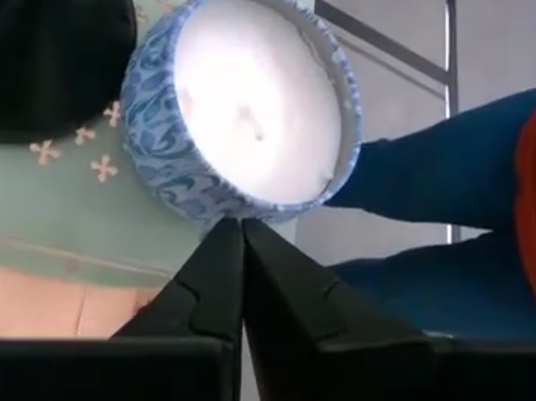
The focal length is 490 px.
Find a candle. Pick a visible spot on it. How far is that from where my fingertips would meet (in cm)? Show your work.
Where the fingertips would meet: at (243, 244), depth ≈ 11.0 cm
Candle: at (256, 95), depth ≈ 14.6 cm
Ahead = object depth - fingertip depth = 14.6 - 11.0 = 3.6 cm
Right of the fingertips ≈ 0.8 cm
Down from the fingertips ≈ -3.9 cm
Total distance = √(ahead² + right² + down²) = √(3.6² + 0.8² + (-3.9)²) = 5.4 cm
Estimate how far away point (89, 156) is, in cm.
14.4
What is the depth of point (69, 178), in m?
0.14
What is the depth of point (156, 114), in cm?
12.7
